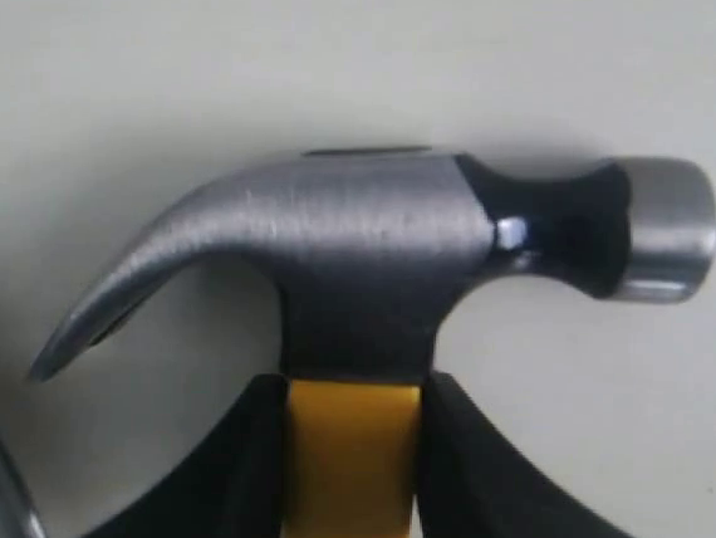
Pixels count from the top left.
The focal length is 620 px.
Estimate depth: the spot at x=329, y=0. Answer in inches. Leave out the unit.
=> 4.2
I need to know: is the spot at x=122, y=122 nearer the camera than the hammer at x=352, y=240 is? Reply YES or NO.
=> NO.
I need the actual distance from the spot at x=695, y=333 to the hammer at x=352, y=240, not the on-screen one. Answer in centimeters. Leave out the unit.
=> 7.1
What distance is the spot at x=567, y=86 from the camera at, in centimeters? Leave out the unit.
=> 10.7
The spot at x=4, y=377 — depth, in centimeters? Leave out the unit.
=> 13.3
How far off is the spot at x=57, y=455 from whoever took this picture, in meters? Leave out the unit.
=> 0.137
